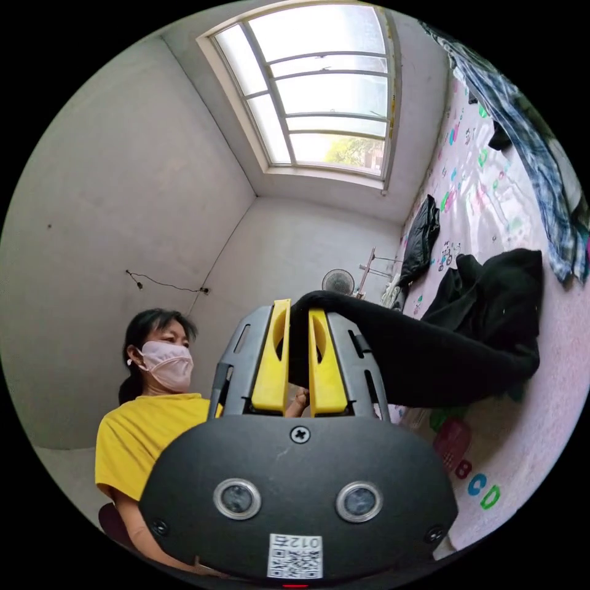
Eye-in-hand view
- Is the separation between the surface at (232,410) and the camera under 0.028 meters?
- no
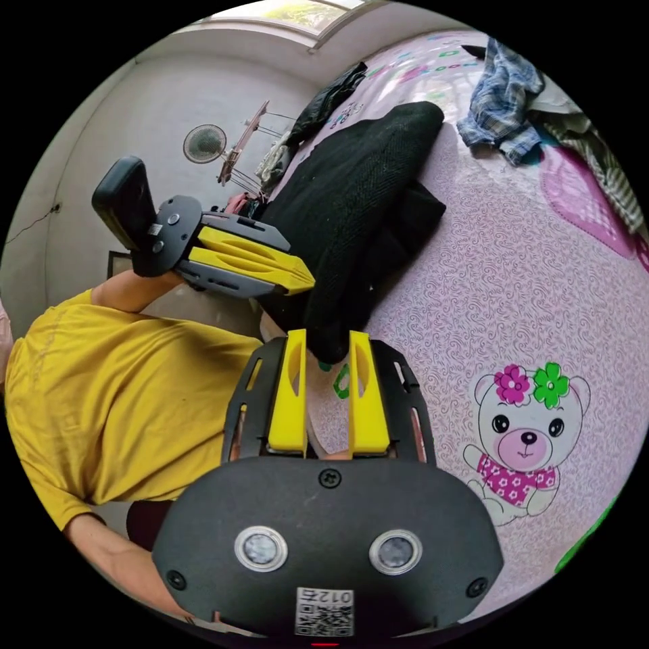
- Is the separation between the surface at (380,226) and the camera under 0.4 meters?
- yes
